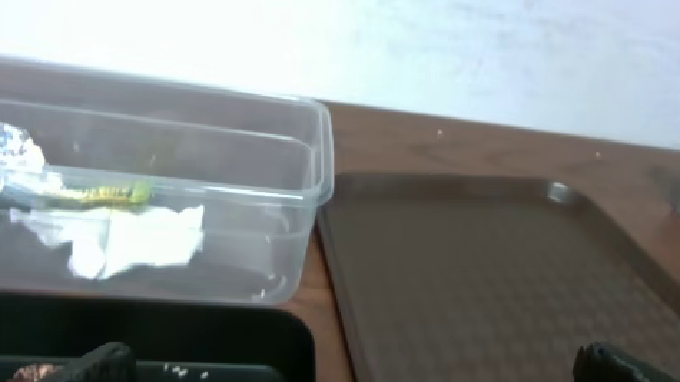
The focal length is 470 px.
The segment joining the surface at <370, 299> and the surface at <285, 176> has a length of 12 cm.
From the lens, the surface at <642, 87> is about 62 cm away.
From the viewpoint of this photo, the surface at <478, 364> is 30 cm away.
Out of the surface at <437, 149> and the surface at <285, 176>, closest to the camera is the surface at <285, 176>.
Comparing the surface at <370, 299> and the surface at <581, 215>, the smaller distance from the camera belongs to the surface at <370, 299>.
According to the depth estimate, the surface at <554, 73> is 60 cm from the camera.
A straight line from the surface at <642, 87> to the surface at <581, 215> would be 27 cm long.
